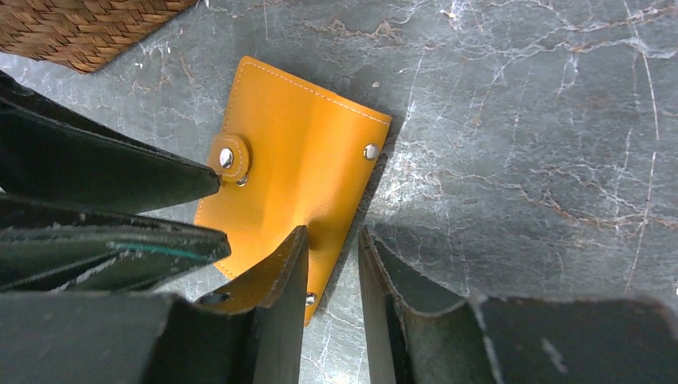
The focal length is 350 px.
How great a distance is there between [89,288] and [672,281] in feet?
0.61

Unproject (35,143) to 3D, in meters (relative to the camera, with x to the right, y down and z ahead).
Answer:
(-0.108, -0.018, 0.123)

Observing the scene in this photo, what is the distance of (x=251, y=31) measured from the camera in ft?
0.59

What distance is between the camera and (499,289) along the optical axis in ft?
0.42

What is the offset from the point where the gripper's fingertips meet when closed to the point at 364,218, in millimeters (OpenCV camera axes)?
(14, -6, 4)

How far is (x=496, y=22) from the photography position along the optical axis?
12.2 cm

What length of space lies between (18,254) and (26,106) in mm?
56

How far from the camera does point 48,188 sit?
0.13m

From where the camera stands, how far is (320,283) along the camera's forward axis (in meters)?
0.15

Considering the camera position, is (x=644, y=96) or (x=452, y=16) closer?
(x=644, y=96)

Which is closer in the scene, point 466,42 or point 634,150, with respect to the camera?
point 634,150

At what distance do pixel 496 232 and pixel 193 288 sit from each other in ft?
0.59

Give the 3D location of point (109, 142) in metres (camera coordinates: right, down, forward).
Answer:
(-0.089, -0.020, 0.134)

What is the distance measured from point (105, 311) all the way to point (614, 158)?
134 mm

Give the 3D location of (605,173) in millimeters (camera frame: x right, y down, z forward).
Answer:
(85, -6, 109)

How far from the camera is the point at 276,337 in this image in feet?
0.23

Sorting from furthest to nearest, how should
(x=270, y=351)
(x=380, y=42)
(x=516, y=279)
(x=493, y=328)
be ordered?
1. (x=380, y=42)
2. (x=516, y=279)
3. (x=270, y=351)
4. (x=493, y=328)

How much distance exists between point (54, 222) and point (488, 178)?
0.459 feet

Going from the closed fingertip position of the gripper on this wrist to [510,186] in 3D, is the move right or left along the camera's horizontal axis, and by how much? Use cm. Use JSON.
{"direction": "right", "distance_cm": 6.3}

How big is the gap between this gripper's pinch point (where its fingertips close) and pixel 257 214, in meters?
0.04

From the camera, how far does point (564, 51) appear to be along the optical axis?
112 millimetres

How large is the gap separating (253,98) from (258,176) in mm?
36

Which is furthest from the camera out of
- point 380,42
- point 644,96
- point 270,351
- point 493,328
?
point 380,42

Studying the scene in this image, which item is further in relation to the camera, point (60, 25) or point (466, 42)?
point (60, 25)

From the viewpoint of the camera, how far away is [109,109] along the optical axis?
256mm

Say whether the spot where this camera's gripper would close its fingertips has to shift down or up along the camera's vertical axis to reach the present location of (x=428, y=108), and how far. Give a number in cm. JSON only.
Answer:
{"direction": "up", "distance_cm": 5.0}

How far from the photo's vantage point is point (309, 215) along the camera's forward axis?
148mm
